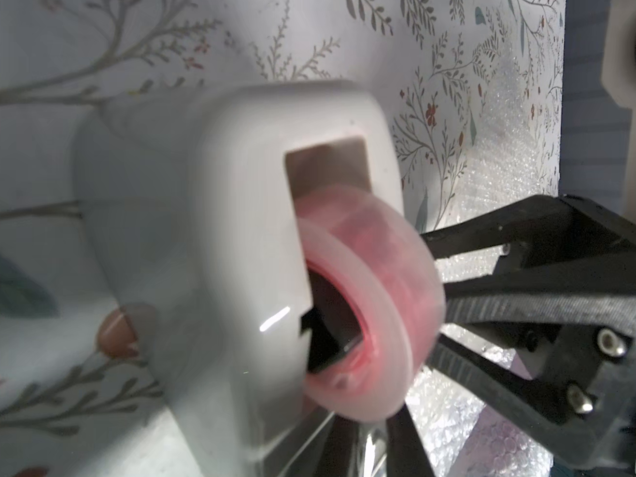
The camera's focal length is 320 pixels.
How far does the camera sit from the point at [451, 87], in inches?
7.7 inches
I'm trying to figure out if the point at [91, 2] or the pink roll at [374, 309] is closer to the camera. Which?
the pink roll at [374, 309]
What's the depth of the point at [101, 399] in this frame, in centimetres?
8.8 centimetres
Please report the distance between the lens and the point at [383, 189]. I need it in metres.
0.073 metres
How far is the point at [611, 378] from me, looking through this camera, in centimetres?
7.4 centimetres
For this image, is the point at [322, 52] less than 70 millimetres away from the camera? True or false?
false
